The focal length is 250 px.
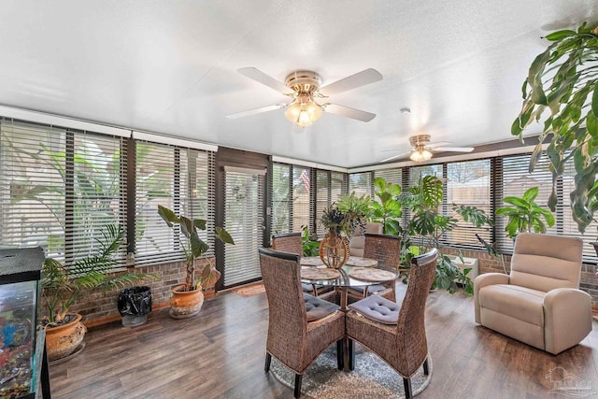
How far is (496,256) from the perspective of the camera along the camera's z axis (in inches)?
158

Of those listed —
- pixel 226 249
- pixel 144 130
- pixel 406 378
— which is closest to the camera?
pixel 406 378

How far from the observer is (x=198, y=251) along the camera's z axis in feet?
10.5

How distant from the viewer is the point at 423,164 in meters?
5.06

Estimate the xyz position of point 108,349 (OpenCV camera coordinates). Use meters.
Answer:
(-1.94, 1.53, 2.57)

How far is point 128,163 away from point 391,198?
423 centimetres

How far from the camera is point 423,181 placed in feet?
13.3

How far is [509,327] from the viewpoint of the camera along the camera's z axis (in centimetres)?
265

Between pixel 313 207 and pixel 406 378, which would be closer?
pixel 406 378

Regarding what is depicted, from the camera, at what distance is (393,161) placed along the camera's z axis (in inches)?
216

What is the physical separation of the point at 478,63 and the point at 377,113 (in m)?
1.04

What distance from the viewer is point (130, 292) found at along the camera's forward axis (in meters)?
3.09

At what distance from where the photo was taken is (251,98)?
2342 millimetres

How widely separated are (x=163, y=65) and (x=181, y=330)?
109 inches

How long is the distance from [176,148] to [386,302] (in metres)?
3.50

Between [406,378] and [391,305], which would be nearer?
[406,378]

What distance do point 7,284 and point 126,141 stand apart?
278 cm

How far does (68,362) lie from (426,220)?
4529 millimetres

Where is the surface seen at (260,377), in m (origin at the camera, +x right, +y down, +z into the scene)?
(-0.33, 1.49, 2.12)

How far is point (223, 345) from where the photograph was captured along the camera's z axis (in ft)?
8.59

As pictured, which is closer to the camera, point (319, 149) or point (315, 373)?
point (315, 373)

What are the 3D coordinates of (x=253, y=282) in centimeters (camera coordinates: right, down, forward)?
(-83, 153, 462)

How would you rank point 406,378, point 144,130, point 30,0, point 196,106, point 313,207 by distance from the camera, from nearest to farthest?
point 30,0
point 406,378
point 196,106
point 144,130
point 313,207
